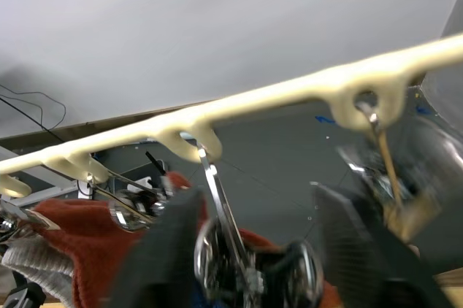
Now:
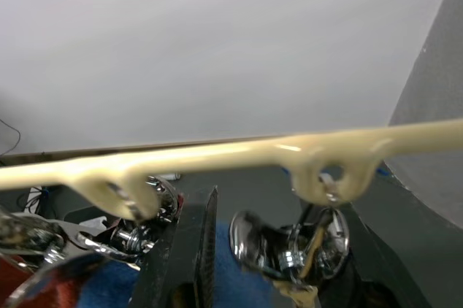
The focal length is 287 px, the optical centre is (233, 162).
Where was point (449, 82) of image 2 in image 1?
out of view
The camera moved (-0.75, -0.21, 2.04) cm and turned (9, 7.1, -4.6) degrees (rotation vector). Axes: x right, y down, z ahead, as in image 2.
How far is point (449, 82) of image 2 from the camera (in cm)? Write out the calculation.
Match in image 1: out of view, so can't triangulate
Depth ≈ 70.8 cm
